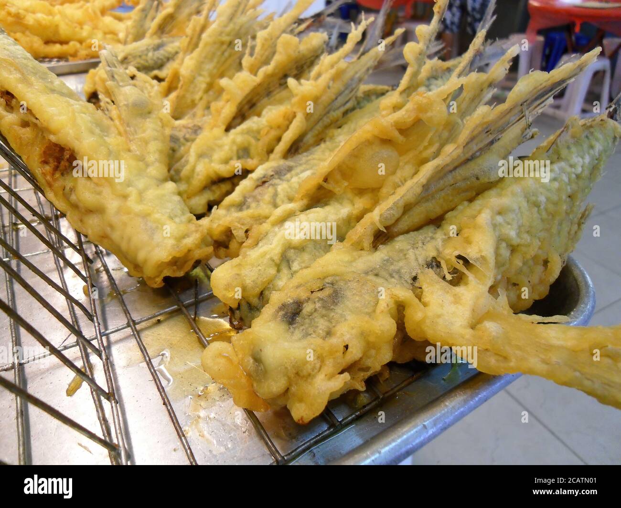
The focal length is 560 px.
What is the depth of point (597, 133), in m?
0.946
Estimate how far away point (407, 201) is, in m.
0.885
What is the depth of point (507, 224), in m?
0.874
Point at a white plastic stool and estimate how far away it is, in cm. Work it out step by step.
Position in the image: (581, 91)
Edge pixels: (559, 118), (609, 60)
Apparent size = √((609 - 559)² + (118 - 60)²) = 77 px
Real size ≈ 33.0 cm
Depth = focal length · real size / apparent size = 560 · 33.0 / 77 = 240.0 cm
